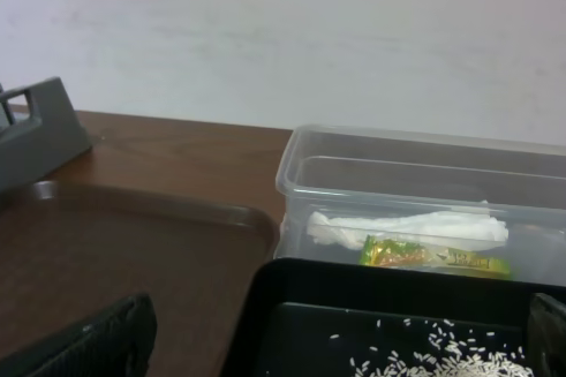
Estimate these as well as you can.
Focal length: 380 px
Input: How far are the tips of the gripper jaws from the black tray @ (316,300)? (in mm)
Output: 219
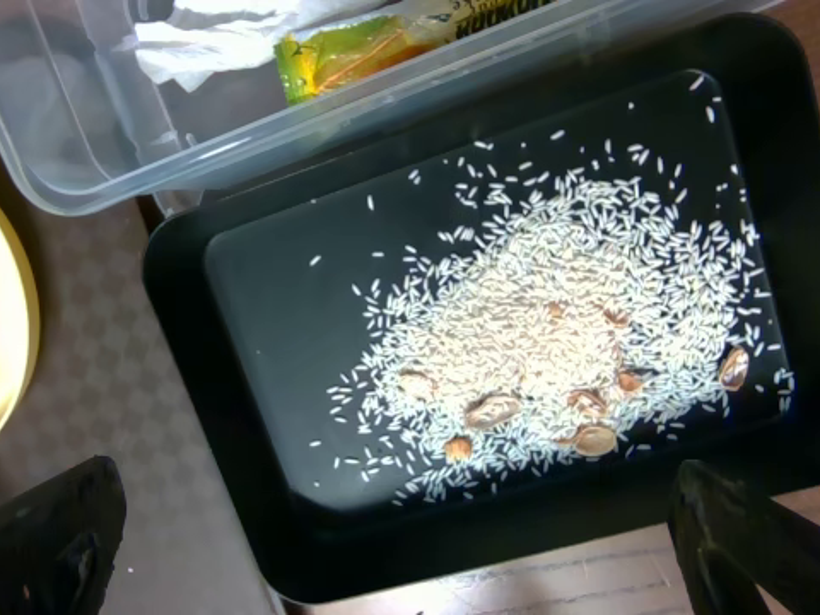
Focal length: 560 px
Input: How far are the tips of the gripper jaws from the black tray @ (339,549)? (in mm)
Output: 212
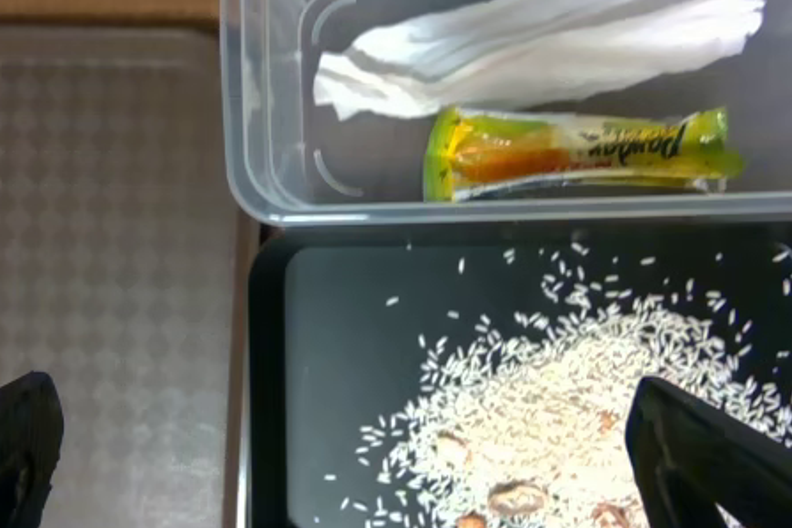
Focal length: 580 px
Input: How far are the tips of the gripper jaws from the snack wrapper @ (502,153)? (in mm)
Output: 195
